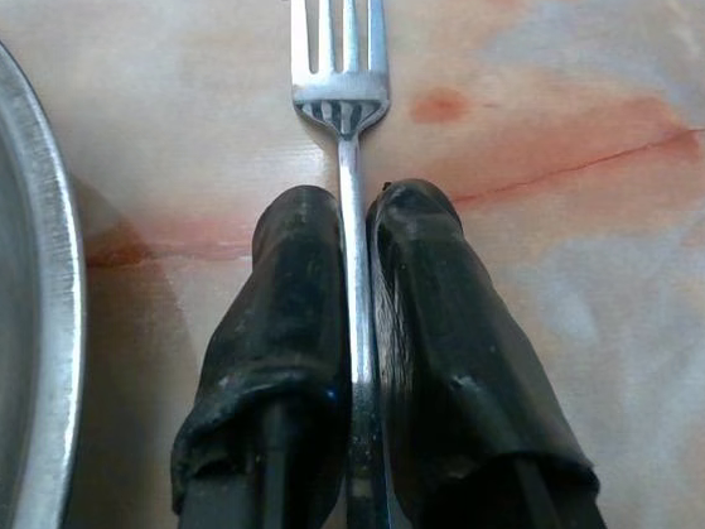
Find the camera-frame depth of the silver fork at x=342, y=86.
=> That's 12.3 centimeters.
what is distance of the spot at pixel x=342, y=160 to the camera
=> Somewhere near 11.4 centimeters.
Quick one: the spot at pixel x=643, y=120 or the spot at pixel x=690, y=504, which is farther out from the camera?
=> The spot at pixel x=643, y=120 is deeper.
